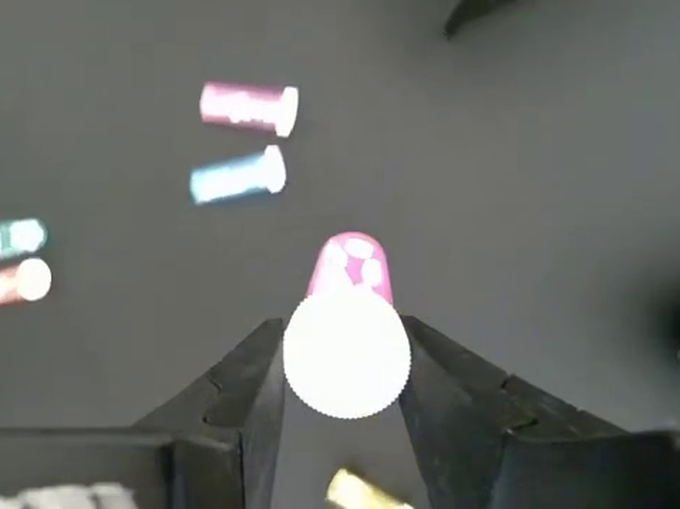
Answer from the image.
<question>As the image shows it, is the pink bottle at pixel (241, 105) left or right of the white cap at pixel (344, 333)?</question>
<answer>left</answer>
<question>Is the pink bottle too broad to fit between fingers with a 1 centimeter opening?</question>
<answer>yes</answer>
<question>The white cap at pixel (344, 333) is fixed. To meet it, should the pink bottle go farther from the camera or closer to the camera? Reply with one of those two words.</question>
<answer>closer</answer>
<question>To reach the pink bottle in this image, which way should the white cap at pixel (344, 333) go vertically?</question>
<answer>up</answer>
